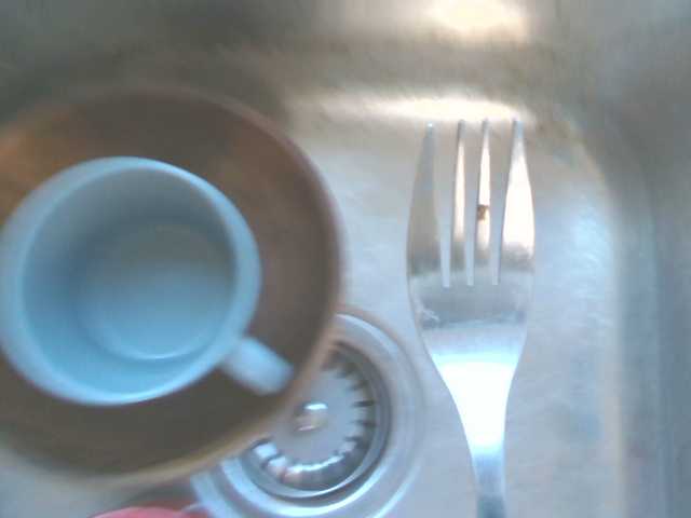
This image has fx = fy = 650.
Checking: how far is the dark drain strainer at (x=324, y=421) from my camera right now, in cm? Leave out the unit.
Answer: 34.9
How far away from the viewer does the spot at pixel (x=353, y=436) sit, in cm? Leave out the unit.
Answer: 34.9
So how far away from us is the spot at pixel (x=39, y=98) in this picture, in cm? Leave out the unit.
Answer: 37.6
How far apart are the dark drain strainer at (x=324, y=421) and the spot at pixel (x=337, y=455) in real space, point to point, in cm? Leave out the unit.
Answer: 1.9
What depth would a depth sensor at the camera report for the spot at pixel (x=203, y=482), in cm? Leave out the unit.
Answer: 34.7
